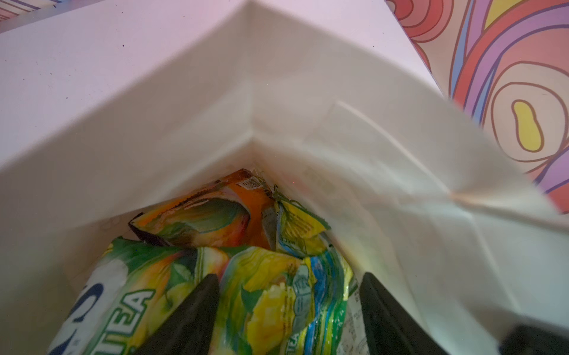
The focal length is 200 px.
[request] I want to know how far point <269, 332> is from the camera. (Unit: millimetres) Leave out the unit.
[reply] 93
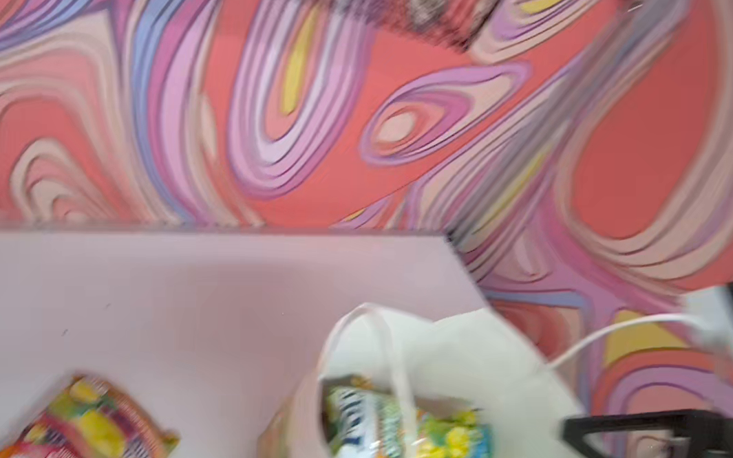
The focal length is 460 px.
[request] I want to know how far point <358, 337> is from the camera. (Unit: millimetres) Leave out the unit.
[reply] 346
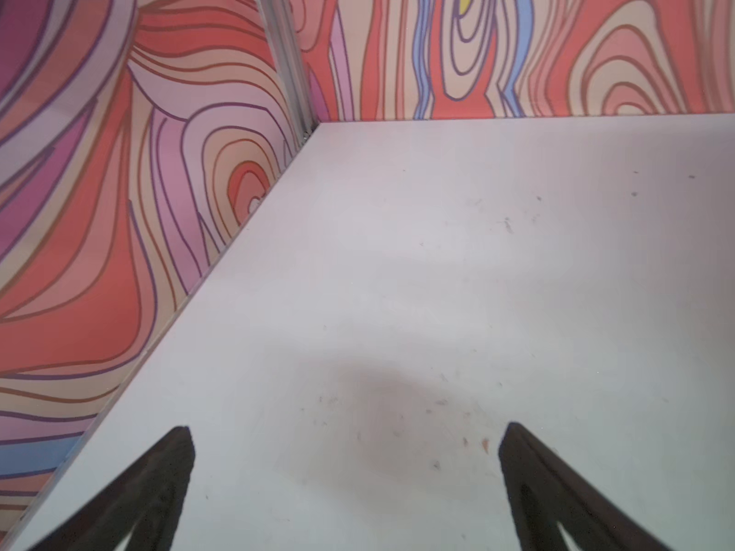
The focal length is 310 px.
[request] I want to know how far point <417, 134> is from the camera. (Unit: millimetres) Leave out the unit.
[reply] 465
